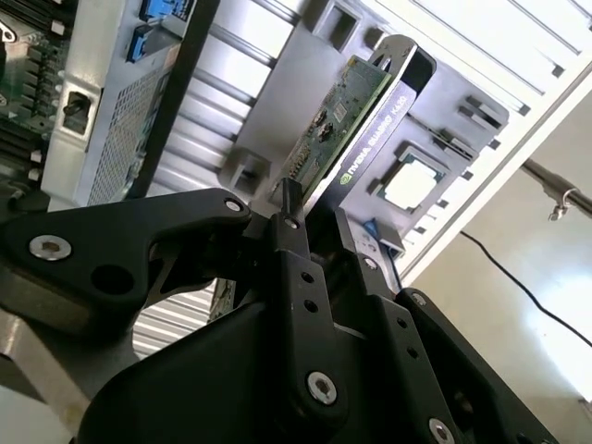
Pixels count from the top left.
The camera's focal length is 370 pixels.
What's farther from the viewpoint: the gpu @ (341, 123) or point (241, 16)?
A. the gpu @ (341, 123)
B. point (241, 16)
B. point (241, 16)

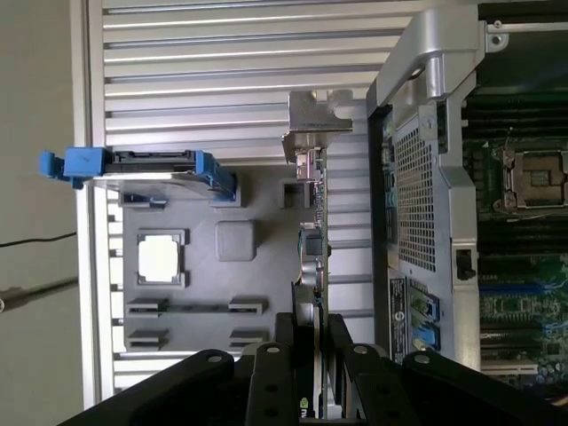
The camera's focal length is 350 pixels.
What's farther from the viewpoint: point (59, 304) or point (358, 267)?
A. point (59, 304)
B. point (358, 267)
A. point (59, 304)

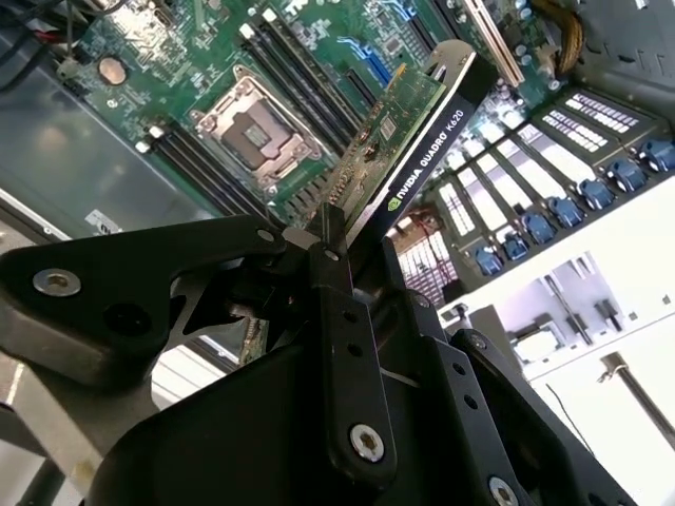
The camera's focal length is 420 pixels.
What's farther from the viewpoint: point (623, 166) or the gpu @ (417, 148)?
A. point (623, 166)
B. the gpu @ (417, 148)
A. point (623, 166)

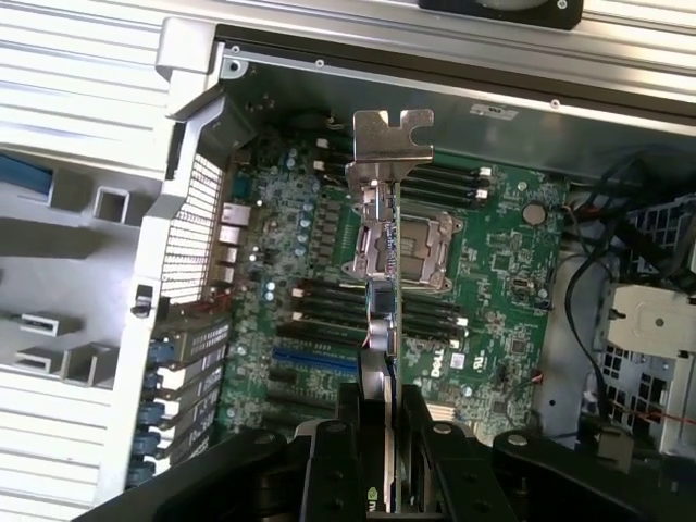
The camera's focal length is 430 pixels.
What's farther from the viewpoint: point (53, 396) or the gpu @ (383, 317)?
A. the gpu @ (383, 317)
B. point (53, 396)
B. point (53, 396)

